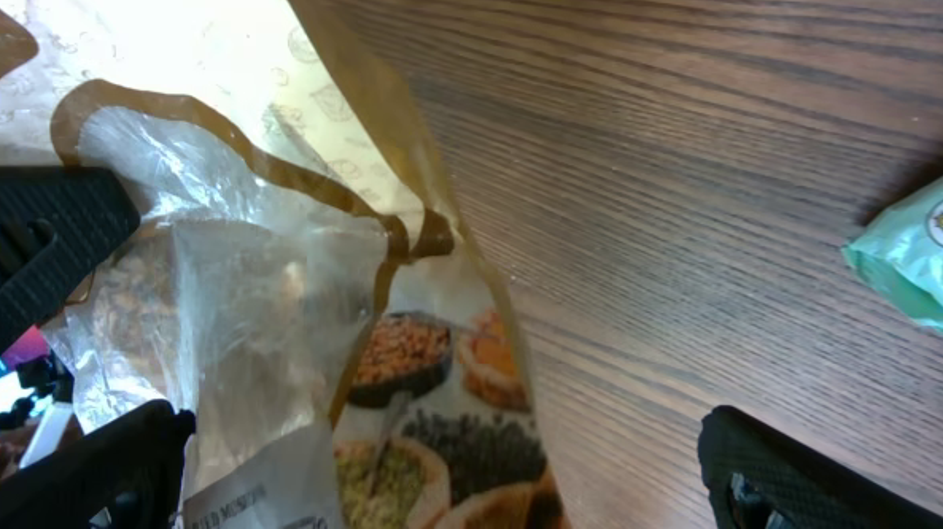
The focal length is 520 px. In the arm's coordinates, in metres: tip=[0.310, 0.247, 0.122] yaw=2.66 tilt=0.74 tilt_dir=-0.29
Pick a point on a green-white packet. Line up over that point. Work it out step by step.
Green-white packet: pixel (907, 258)
Spot straight below the gripper: (709, 194)
Error right in the picture: about 0.054 m
Error up in the picture: about 0.008 m (measured parallel to the ground, though from here the point appears below the landing spot)
Picture right, in the arm's axes = (cos(yaw), sin(yaw)) = (cos(2.66), sin(2.66)) = (-0.886, 0.463)
Picture up, in the arm's axes = (-sin(yaw), cos(yaw)) = (-0.463, -0.886)
Move = error right * picture right + error up * picture up = 0.054 * (-0.886, 0.463) + 0.008 * (-0.463, -0.886) = (-0.052, 0.018) m
Target = tip + move = (0.310, 0.247) + (-0.052, 0.018) = (0.258, 0.265) m
Distance to move = sqrt((-0.052)^2 + 0.018^2) = 0.055 m
Lined up before the move (within 0.02 m)? 0.055 >= 0.02, so no
